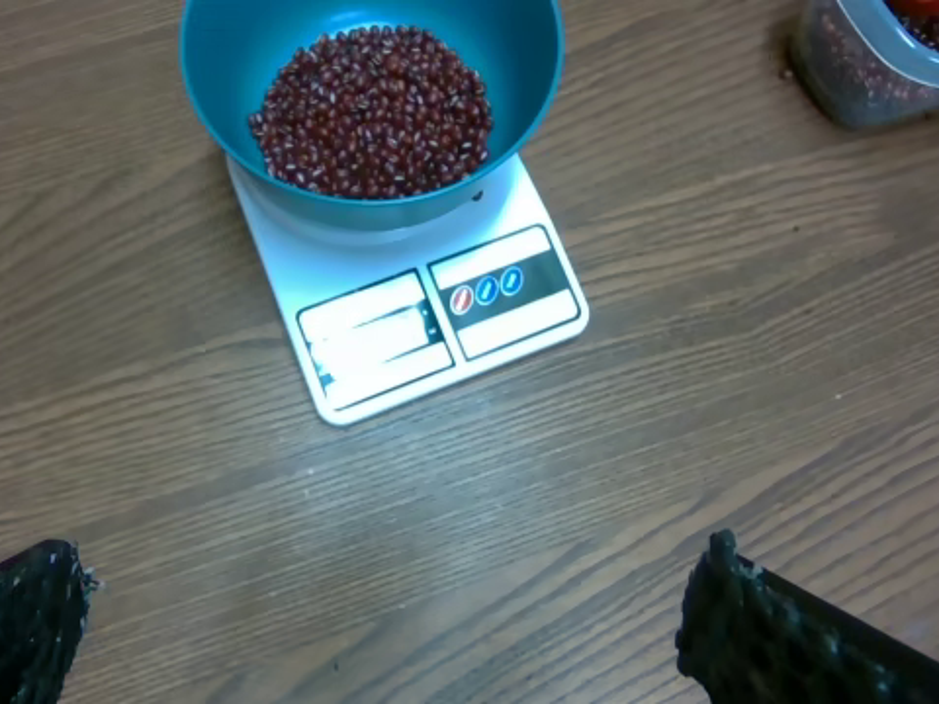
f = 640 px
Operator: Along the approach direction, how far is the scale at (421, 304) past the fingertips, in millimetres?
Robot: Roughly 237 mm ahead of the tips.
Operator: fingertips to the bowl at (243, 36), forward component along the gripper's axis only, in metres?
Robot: 0.276 m more.
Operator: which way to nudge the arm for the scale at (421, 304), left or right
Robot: Right, no doubt.
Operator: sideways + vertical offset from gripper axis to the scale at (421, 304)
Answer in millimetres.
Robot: Move the gripper 13 mm to the right and 50 mm down.
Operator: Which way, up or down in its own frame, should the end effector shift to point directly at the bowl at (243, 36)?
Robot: To aim directly at the bowl at (243, 36), the end effector must shift, in its own frame, up.
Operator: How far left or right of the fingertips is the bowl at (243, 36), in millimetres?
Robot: Close to 75 mm to the left.
